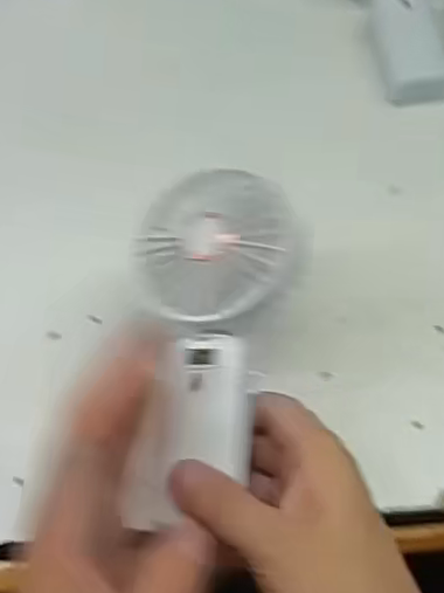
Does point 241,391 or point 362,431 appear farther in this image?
point 362,431

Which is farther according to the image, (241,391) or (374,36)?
(374,36)

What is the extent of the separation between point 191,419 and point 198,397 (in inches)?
0.44

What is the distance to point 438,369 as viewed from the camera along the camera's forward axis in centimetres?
43.5

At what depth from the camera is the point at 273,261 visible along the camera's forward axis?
1.166ft

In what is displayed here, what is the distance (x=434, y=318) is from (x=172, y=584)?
0.252 metres

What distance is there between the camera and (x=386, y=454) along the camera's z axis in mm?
416

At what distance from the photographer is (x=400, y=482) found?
0.408m

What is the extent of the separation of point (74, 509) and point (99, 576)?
0.026 meters

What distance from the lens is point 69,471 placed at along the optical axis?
282 millimetres

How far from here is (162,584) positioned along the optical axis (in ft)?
0.897

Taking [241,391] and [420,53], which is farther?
[420,53]

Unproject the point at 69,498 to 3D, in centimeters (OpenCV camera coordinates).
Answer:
(-5.9, 7.8, 28.0)

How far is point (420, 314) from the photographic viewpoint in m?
0.456

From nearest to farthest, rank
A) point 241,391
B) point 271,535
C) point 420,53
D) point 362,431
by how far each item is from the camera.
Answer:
point 271,535 < point 241,391 < point 362,431 < point 420,53

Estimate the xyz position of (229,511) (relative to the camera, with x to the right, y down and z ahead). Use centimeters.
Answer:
(0.3, 9.3, 31.4)

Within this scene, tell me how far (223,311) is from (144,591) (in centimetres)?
13.9

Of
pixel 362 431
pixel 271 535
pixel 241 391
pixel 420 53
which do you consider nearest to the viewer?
pixel 271 535

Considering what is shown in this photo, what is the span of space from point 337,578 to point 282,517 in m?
0.035

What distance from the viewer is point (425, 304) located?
0.458 m

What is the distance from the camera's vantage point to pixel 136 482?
34.9 cm

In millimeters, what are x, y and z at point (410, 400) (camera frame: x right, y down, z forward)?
(112, 62, 429)
